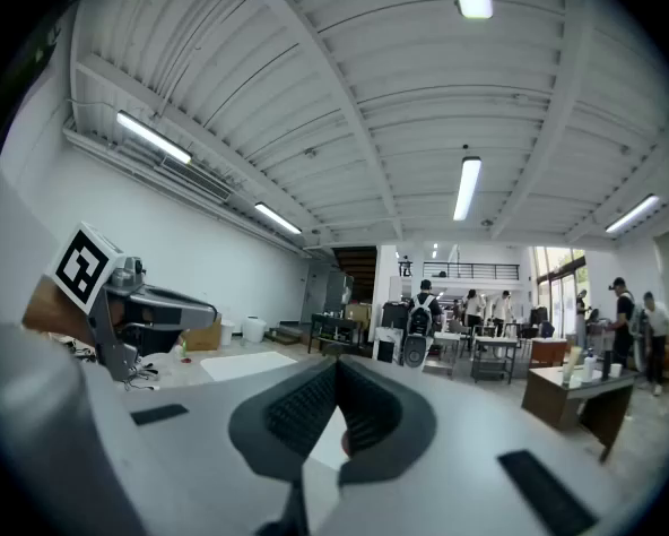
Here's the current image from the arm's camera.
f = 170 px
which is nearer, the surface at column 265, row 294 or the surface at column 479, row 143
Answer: the surface at column 479, row 143
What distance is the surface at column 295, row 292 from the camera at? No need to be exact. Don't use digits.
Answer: five hundred forty-seven centimetres
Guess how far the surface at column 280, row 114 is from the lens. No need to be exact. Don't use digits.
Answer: one hundred forty-two centimetres
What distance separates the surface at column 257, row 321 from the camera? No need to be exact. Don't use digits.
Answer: three hundred seventy centimetres
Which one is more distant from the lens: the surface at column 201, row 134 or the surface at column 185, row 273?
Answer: the surface at column 185, row 273
